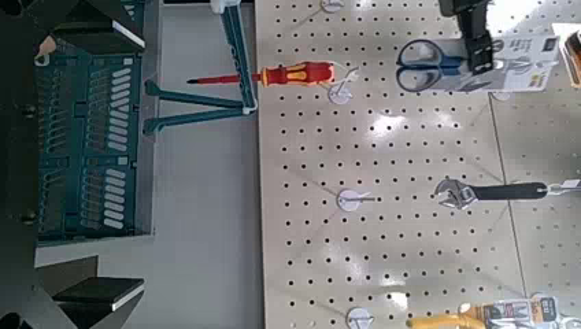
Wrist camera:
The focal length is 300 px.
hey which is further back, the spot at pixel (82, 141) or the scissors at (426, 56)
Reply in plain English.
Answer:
The farther one is the scissors at (426, 56).
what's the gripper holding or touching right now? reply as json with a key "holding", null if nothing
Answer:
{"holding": null}
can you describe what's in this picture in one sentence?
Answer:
a pegboard seen sideways with tools hanging on hooks, next to a teal plastic basket on a grey surface, with dark gripper parts along the left edge.
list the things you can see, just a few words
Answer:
screwdriver, scissors, adjustable wrench, pegboard, hooks, teal basket
